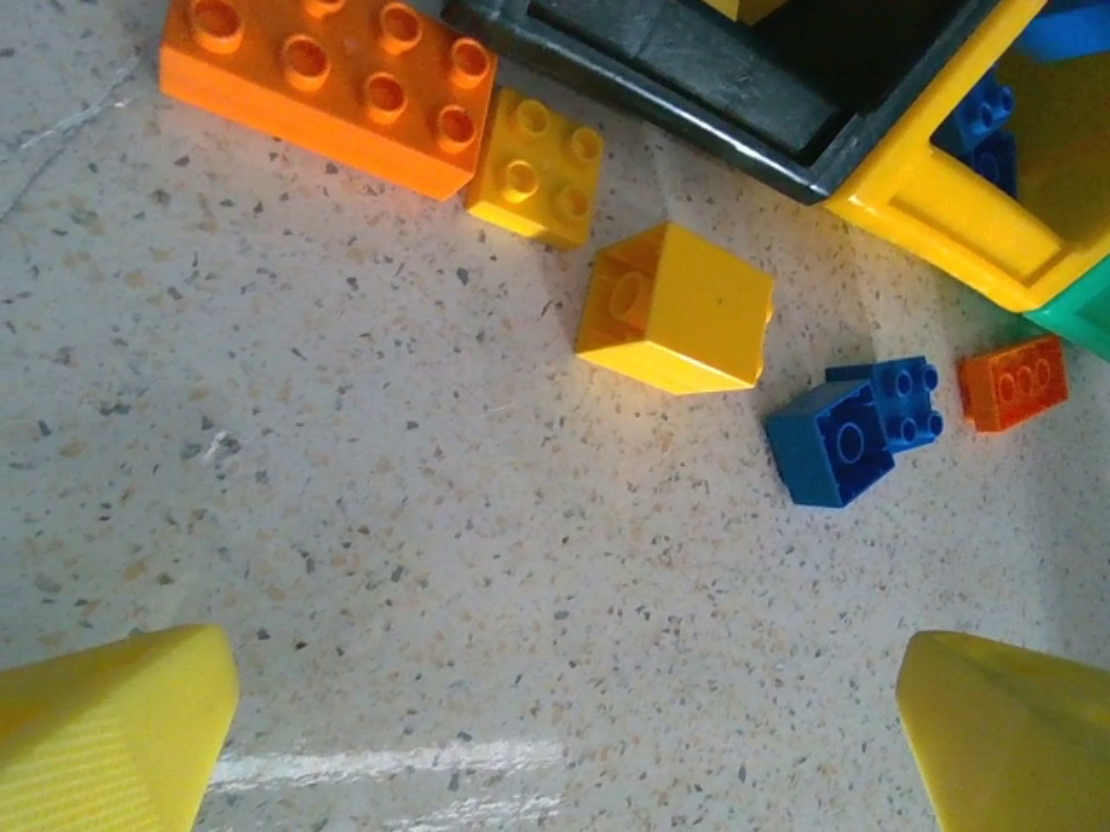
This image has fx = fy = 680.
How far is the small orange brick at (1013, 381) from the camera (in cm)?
29.4
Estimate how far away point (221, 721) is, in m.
0.091
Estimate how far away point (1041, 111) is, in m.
0.258
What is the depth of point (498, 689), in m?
0.171
